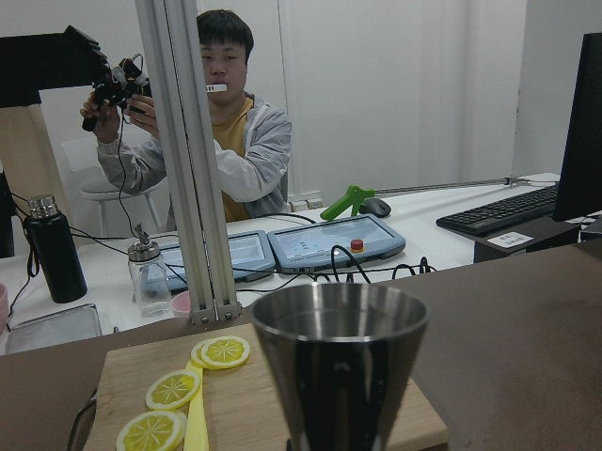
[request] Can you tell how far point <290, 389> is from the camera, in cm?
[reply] I'd say 13.4 centimetres.
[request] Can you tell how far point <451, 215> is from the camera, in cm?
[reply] I'd say 115.5 centimetres.
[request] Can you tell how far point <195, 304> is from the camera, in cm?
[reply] I'd say 59.6 centimetres.
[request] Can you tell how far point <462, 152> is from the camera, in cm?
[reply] I'd say 245.1 centimetres.
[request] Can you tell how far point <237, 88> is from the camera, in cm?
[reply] I'd say 132.9 centimetres.
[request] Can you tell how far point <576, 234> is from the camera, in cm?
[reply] I'd say 92.2 centimetres.
